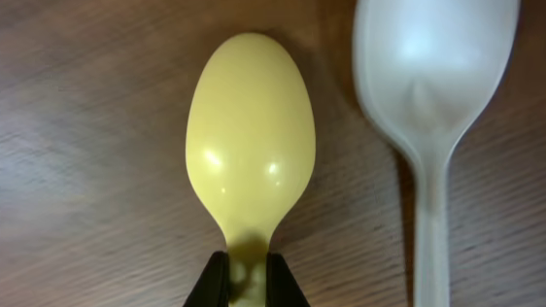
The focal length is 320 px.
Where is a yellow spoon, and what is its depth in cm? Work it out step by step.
Pixel: (251, 126)
Opposite edges: (190, 179), (308, 179)
Apparent span = 308 - 190 = 118 px
Actual span ≈ 3.3 cm
Depth = focal length × actual span / apparent span = 320 × 3.3 / 118 = 8.9 cm
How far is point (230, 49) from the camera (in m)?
0.083
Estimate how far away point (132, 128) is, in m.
0.096
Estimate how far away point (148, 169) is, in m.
0.099
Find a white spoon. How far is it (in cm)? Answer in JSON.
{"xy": [436, 22], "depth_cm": 8.3}
